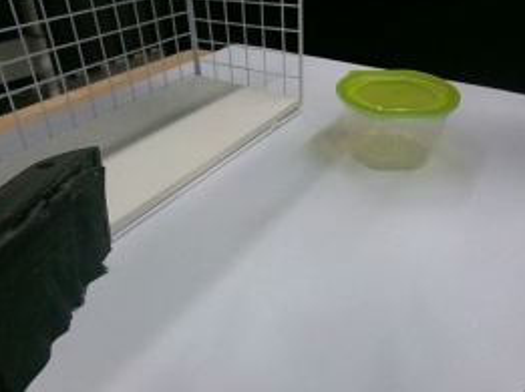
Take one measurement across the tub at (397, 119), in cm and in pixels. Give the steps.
True size ≈ 9.4 cm
Edges: (398, 71), (398, 169)
Size in pixels = 169 - 71 = 98 px
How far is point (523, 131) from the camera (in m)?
0.443
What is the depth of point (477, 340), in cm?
23.3
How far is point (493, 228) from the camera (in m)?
0.314
